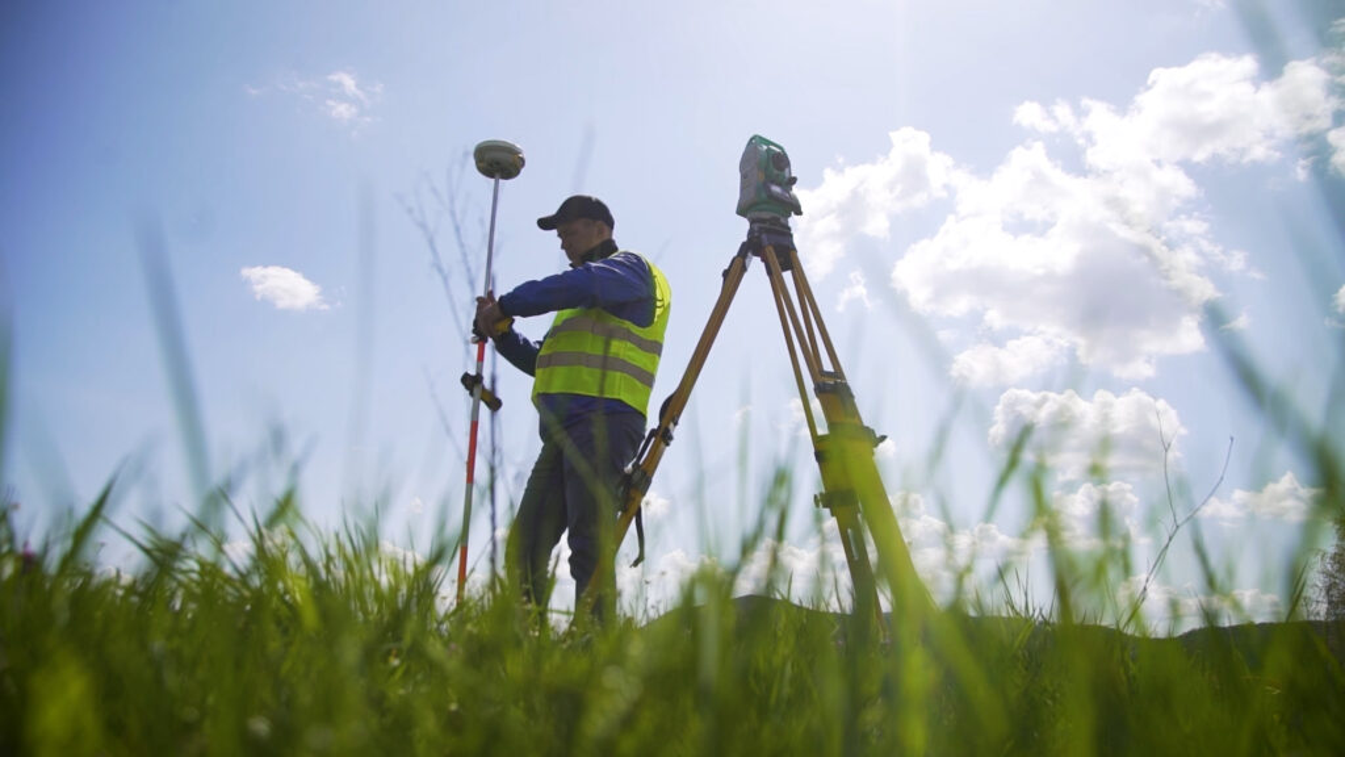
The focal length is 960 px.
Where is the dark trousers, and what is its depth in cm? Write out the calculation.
Position in the image: (573, 501)
Endpoints: (533, 603), (608, 415)
Apparent span = √((608 - 533)² + (603 - 415)²) = 202 px
Actual span ≈ 76.7 cm
Depth = focal length × actual span / apparent span = 960 × 76.7 / 202 = 364.5 cm
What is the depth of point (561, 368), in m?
3.872
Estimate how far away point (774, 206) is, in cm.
370.7
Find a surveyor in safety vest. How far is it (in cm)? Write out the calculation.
Position in the image: (581, 389)
Endpoints: (541, 607), (598, 200)
Apparent span = √((598 - 541)² + (607 - 200)²) = 411 px
Actual span ≈ 164.2 cm
Depth = focal length × actual span / apparent span = 960 × 164.2 / 411 = 383.5 cm
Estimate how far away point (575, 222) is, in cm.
433.1
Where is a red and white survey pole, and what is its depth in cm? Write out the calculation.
Position in the image: (498, 171)
Endpoints: (461, 599), (502, 143)
Apparent span = √((502 - 461)² + (599 - 143)²) = 458 px
Actual span ≈ 199.0 cm
Depth = focal length × actual span / apparent span = 960 × 199.0 / 458 = 417.1 cm
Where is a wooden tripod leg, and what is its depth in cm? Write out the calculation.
Position in the image: (670, 421)
Endpoints: (575, 611), (745, 246)
Apparent span = √((745 - 575)² + (611 - 246)²) = 403 px
Actual span ≈ 144.6 cm
Depth = focal length × actual span / apparent span = 960 × 144.6 / 403 = 344.5 cm
